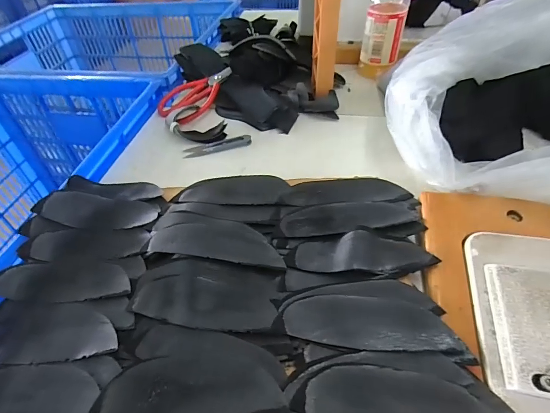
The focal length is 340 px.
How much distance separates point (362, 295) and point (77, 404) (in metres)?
0.254

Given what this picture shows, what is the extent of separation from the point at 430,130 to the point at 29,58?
3.881 ft

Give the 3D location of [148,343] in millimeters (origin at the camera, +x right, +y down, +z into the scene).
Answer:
(-112, 120, 289)

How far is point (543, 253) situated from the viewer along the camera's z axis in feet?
1.063

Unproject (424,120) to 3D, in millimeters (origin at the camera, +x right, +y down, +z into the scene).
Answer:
(160, -93, 382)

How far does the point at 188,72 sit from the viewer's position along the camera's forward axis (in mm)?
627

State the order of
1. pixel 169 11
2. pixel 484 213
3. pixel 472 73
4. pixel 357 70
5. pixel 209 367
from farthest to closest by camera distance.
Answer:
pixel 169 11
pixel 357 70
pixel 472 73
pixel 484 213
pixel 209 367

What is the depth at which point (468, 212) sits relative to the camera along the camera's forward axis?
36.2cm

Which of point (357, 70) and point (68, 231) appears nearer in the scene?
point (68, 231)

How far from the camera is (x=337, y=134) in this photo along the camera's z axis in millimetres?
511

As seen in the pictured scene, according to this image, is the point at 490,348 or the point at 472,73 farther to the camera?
the point at 472,73

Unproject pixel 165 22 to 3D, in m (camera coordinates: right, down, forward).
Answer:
(-0.336, -0.564, 1.012)

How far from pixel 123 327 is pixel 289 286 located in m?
0.156

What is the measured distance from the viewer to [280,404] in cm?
25.5

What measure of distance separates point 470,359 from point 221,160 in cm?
35.4

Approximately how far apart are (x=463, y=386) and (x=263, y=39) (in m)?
0.558

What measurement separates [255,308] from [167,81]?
510 mm

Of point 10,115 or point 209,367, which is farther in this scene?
point 10,115

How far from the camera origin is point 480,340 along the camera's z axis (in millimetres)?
288

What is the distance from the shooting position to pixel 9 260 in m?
0.335

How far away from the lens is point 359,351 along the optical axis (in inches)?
11.16

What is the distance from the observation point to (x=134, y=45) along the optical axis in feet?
3.564

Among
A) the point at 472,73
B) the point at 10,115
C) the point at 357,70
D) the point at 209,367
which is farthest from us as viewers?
the point at 10,115
